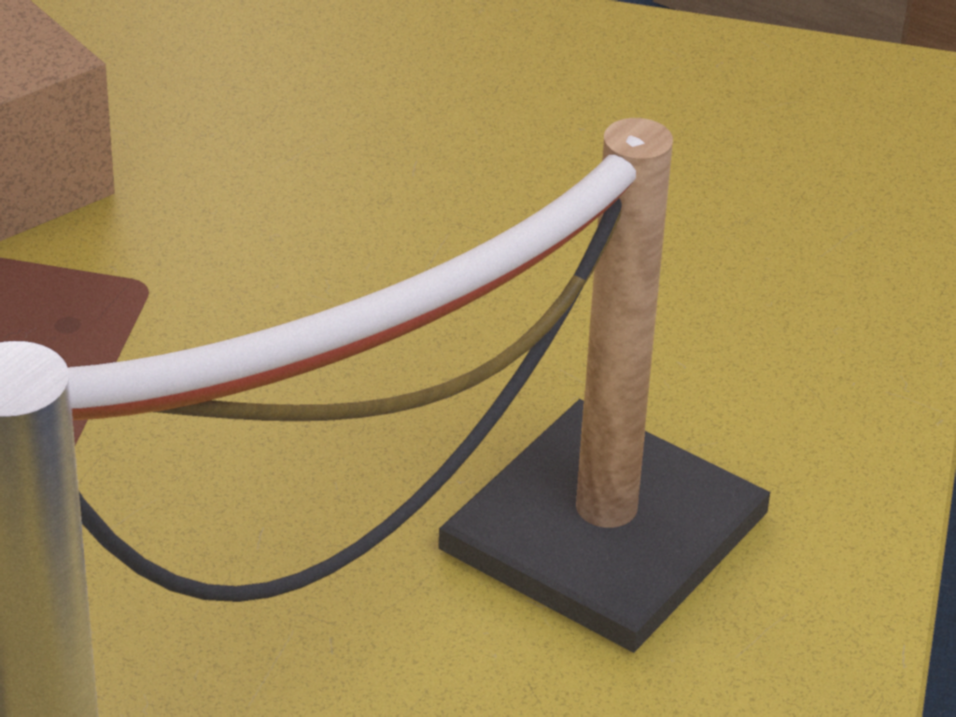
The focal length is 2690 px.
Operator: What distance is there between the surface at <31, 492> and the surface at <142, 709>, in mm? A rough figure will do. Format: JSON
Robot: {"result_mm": 304}
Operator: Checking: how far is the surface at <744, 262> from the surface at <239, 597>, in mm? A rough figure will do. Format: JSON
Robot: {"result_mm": 428}
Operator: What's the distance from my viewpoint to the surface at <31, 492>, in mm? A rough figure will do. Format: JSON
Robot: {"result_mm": 686}
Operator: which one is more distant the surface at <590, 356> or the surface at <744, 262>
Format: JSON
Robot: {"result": "surface at <744, 262>"}
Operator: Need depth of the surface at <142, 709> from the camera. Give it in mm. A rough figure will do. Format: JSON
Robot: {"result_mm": 975}
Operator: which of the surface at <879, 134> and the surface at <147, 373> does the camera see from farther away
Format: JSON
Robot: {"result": "surface at <879, 134>"}
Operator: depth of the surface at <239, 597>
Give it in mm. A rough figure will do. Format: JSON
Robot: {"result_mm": 821}
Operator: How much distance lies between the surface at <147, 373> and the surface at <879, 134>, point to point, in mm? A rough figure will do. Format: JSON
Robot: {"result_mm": 618}
